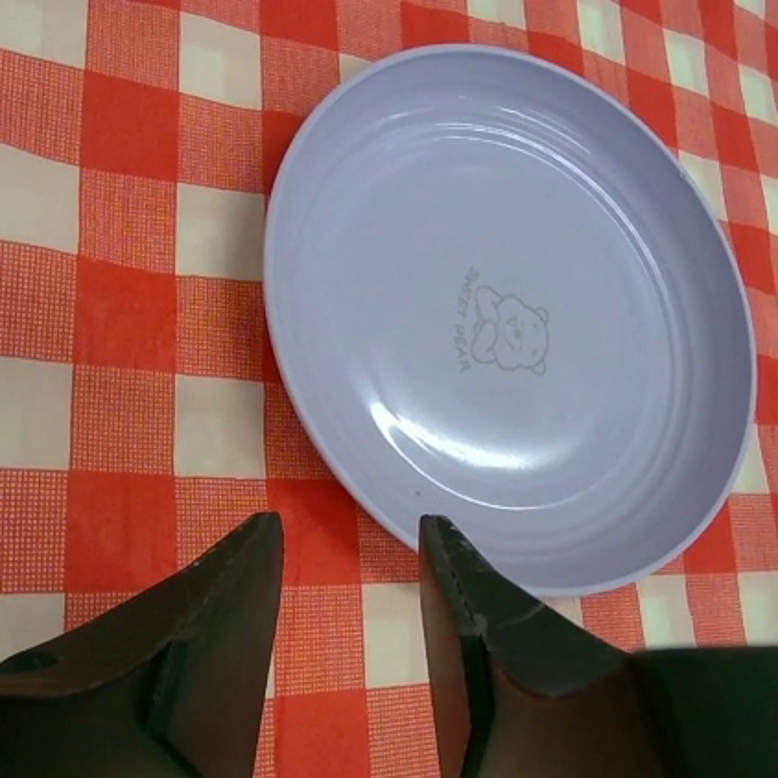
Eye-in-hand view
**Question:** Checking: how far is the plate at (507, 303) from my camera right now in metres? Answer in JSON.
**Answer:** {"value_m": 0.270}

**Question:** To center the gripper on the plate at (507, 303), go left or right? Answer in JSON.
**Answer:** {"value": "right"}

